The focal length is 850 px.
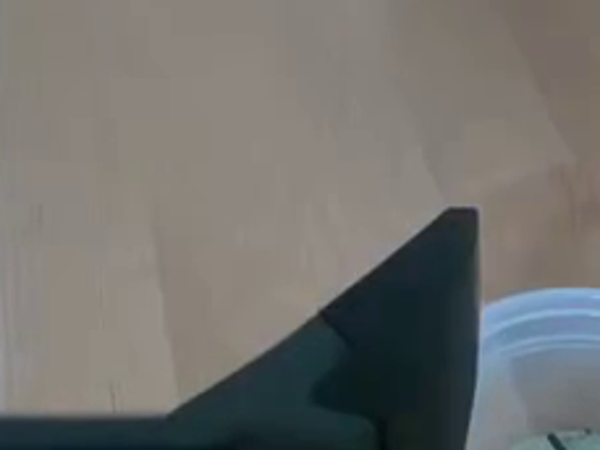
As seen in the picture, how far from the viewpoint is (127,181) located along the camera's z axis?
0.309 m

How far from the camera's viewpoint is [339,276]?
273mm

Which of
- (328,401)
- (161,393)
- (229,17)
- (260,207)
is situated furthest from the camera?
(229,17)

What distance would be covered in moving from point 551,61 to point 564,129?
0.031 meters

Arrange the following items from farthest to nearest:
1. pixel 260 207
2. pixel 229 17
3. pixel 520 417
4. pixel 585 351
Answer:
pixel 229 17
pixel 260 207
pixel 520 417
pixel 585 351

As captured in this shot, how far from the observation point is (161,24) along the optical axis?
1.128 feet

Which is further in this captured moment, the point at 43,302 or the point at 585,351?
the point at 43,302

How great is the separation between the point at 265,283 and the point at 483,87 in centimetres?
10.1

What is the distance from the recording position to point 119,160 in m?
0.314

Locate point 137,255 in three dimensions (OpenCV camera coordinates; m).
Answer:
(-0.049, 0.009, 0.293)

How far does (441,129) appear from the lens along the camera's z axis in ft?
0.957

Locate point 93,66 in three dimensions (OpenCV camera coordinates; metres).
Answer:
(-0.075, -0.060, 0.340)

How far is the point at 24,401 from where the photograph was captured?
0.907ft

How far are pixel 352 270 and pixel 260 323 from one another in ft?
0.102

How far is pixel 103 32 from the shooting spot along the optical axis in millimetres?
348

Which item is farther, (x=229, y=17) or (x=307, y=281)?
(x=229, y=17)

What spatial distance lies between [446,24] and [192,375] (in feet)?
0.499

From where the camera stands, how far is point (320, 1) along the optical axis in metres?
0.334

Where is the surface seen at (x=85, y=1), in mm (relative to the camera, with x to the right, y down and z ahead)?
(-83, -90, 359)

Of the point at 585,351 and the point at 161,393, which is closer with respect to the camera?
the point at 585,351

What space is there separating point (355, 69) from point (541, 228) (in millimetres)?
95

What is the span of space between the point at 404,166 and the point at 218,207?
62 millimetres

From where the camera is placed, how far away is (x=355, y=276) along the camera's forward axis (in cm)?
27.2
